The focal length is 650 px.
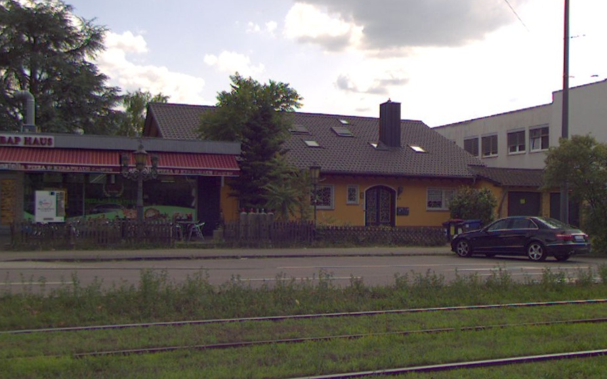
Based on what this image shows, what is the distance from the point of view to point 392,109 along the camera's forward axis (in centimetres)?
3897

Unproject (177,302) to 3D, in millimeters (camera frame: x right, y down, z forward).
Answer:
(-1758, 1525, 9104)

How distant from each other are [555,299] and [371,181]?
2523cm

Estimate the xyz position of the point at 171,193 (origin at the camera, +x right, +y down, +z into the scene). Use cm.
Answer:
(-711, 19, 3515)

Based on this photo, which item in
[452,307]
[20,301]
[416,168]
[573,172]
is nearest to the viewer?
[20,301]

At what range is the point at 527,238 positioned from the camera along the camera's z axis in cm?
2087

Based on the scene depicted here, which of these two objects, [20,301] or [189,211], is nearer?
[20,301]

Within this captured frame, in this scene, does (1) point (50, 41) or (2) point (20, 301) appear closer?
(2) point (20, 301)

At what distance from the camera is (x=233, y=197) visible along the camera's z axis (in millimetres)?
32534

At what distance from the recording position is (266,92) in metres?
29.3

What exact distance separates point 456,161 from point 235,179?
14.4 metres

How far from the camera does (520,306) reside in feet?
31.3

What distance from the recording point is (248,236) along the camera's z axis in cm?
2458

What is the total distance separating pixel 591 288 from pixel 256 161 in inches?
718

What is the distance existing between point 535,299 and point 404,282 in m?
2.12

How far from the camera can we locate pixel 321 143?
3637 centimetres

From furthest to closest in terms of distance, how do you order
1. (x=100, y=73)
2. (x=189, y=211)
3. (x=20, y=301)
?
(x=100, y=73) → (x=189, y=211) → (x=20, y=301)

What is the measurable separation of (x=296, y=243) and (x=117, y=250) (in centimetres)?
667

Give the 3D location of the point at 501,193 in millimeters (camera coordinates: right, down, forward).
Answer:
(10745, 236, 34716)

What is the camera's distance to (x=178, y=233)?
82.5ft

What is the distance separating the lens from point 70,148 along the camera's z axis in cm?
2617

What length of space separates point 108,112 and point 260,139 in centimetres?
2858

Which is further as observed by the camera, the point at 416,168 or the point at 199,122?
the point at 416,168
